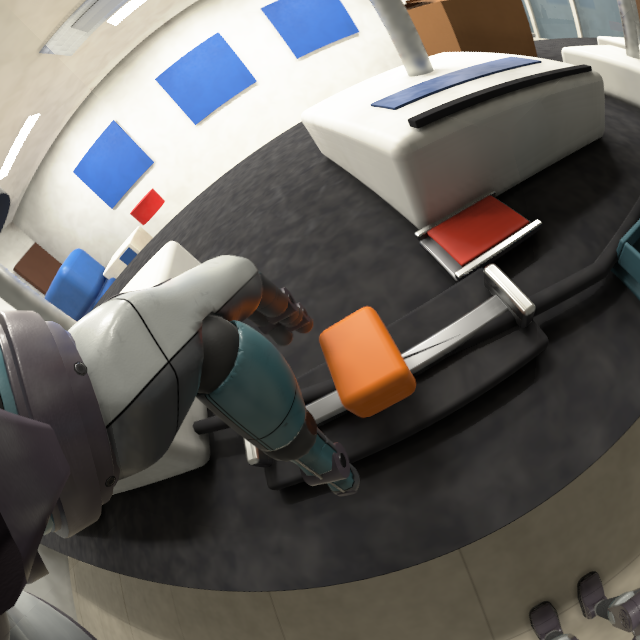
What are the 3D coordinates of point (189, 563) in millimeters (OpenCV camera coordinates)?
(-210, 392, 287)

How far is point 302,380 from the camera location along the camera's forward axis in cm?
34.3

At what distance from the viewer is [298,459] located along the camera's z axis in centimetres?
12.5

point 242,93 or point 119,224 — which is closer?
point 242,93

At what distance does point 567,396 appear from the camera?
0.651ft

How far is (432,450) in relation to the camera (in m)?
0.251

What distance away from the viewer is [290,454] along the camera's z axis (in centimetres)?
11.6

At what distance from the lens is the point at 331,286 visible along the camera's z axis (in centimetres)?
45.0

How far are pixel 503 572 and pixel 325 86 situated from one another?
5.772 metres

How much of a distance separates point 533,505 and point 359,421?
0.687 ft

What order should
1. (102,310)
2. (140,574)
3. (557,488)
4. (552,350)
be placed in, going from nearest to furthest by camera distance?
(102,310)
(557,488)
(552,350)
(140,574)

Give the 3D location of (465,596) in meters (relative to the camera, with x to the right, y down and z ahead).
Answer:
(0.533, 1.012, 0.542)

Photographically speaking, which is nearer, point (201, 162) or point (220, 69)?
point (220, 69)

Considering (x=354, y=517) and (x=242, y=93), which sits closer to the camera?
(x=354, y=517)

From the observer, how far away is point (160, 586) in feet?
3.400

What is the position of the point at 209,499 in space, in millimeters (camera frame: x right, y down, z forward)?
(-171, 277, 342)

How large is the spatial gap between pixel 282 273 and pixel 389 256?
0.713 feet

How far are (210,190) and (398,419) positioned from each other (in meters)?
1.486

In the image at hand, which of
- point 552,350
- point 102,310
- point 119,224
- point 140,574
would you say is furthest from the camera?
point 119,224

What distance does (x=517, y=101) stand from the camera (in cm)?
23.8

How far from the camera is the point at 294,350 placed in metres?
0.417

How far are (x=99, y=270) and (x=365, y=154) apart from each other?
4.945 meters

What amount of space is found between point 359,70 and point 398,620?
6.209 m
